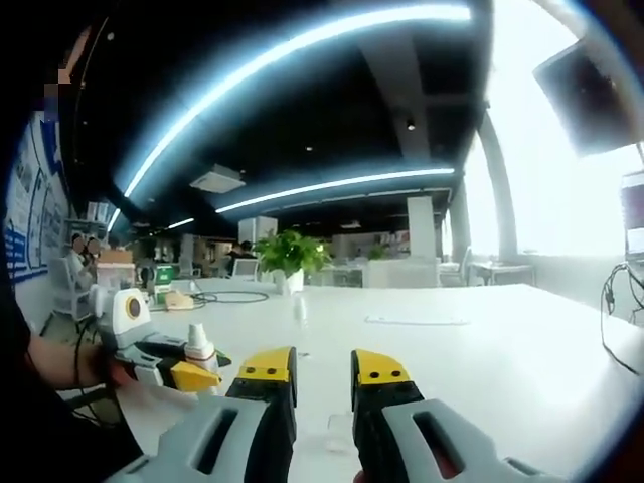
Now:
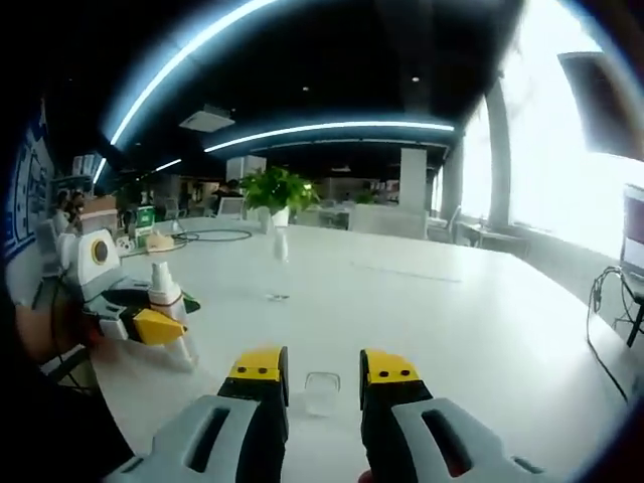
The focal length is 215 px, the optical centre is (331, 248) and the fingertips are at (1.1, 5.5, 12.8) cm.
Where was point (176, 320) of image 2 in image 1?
[211, 372]
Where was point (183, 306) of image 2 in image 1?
[216, 361]
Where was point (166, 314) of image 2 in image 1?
[201, 367]
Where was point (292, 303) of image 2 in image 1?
[313, 359]
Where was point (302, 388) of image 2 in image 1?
[324, 429]
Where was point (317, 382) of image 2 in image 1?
[337, 423]
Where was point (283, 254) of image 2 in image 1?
[302, 315]
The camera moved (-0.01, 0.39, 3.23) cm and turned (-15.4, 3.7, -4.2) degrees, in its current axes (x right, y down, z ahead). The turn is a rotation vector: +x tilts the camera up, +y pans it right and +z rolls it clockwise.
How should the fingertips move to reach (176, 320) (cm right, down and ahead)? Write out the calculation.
Match in image 1: (211, 372)
Lens distortion: too large to triangulate
Depth by eye ~ 13.6 cm
Right of the camera ~ -12.8 cm
Down from the camera ~ 6.0 cm
From the fingertips = (right, down, depth) - fingertips = (-12.8, 6.0, 13.6) - (1.1, 5.5, 12.8) = (-13.9, 0.5, 0.8) cm
Between the fingers? no
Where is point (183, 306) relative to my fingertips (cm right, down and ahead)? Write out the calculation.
Match in image 1: (216, 361)
Lens distortion: too large to triangulate
Depth by eye ~ 15.8 cm
Right of the camera ~ -13.6 cm
Down from the camera ~ 5.3 cm
From the fingertips = (right, down, depth) - fingertips = (-13.6, 5.3, 15.8) - (1.1, 5.5, 12.8) = (-14.7, -0.2, 3.0) cm
Between the fingers? no
